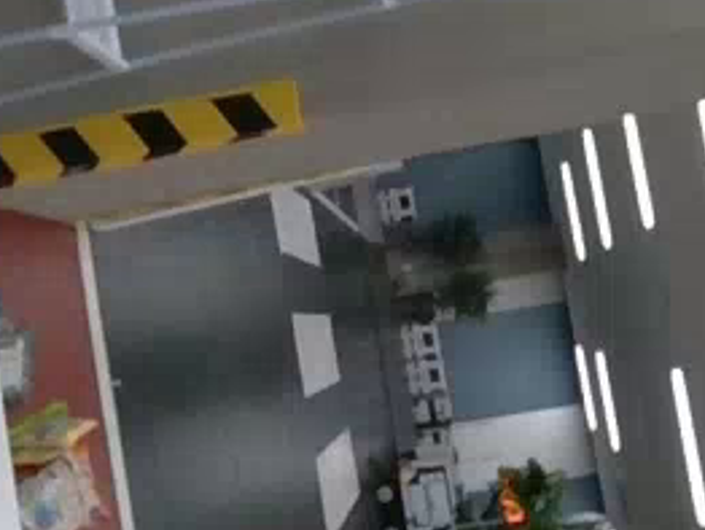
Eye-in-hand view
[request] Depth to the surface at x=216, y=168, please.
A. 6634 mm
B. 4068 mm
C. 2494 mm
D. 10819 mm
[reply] C.
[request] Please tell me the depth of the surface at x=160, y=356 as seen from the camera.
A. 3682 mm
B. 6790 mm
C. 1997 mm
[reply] A.
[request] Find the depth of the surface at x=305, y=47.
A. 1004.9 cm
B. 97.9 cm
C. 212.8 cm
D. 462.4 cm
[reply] C.
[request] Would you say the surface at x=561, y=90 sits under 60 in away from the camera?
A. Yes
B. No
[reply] B.
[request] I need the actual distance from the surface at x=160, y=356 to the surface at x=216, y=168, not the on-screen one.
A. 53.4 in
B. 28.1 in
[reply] A.
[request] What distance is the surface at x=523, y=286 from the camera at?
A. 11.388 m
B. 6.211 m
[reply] A.
